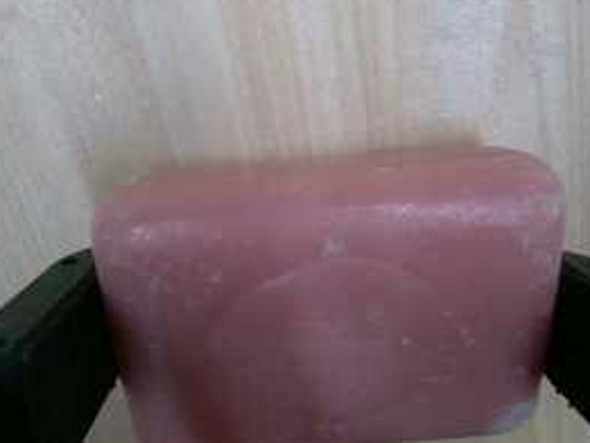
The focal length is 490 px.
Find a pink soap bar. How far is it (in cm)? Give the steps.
Location: (328, 290)
Opposite edges: (111, 322), (555, 284)
Apparent size = sqrt((555 - 111)^2 + (322 - 284)^2) = 446 px
True size: about 6.7 cm
Distance from the camera = focal length * true size / apparent size = 490 * 6.7 / 446 = 7.4 cm
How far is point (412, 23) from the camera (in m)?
0.09
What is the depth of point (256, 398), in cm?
7.6
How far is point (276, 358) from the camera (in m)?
0.07
